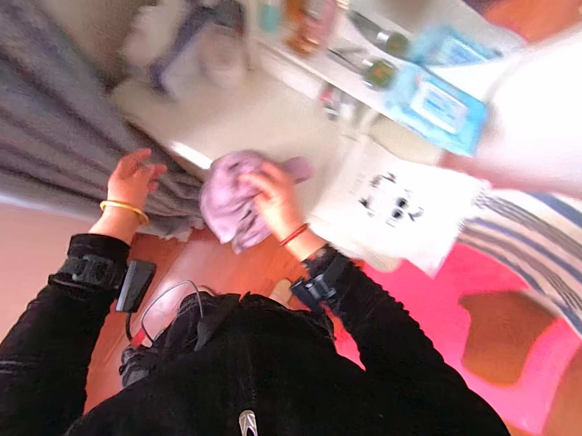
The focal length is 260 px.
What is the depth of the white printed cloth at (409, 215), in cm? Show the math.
Edges: (334, 174), (453, 246)
Actual size ≈ 31.3 cm
Size in the image = √((453 − 334)² + (246 − 174)²) = 139 px
Distance = focal length × actual size ÷ size in the image = 260 × 31.3 ÷ 139 = 58.5 cm
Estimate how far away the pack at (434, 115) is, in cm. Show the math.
Edges: (391, 84), (480, 137)
Actual size ≈ 20.2 cm
Size in the image = √((480 − 391)² + (137 − 84)²) = 104 px
Distance = focal length × actual size ÷ size in the image = 260 × 20.2 ÷ 104 = 50.5 cm
